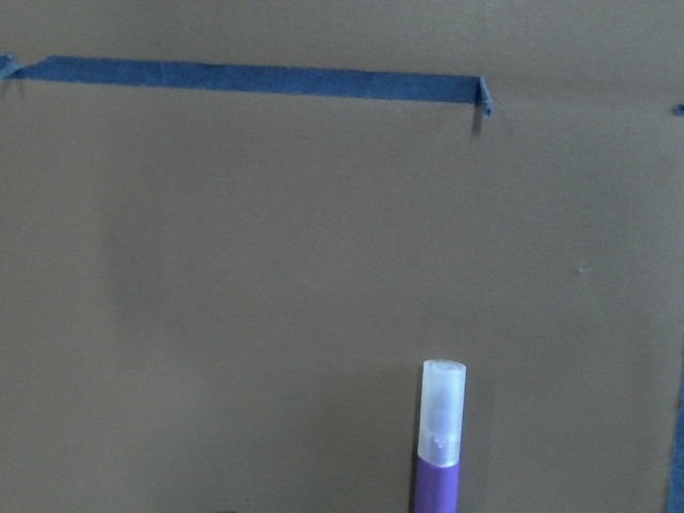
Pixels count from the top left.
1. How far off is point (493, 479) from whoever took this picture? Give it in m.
about 0.197 meters
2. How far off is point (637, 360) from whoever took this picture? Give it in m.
about 0.191 meters
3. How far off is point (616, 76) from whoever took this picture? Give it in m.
about 0.184 meters
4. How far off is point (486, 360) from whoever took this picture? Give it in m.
about 0.194 meters
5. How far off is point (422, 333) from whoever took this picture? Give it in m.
about 0.194 meters
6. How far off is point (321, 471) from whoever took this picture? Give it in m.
about 0.200 meters
